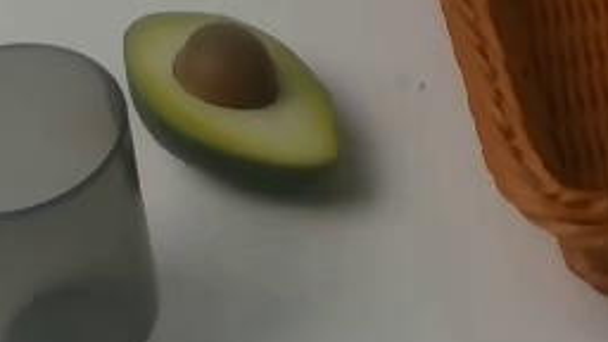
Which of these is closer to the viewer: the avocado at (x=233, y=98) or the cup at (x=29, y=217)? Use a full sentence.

Of the avocado at (x=233, y=98) and the cup at (x=29, y=217), the lower depth value goes to the cup.

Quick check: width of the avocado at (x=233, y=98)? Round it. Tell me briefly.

The avocado at (x=233, y=98) is roughly 2 inches across.

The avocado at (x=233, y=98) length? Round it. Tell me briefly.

Physically, the avocado at (x=233, y=98) is about 3 inches in length.

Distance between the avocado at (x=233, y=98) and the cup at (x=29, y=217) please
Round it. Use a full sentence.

The vector from the avocado at (x=233, y=98) to the cup at (x=29, y=217) has a length of 5 inches.

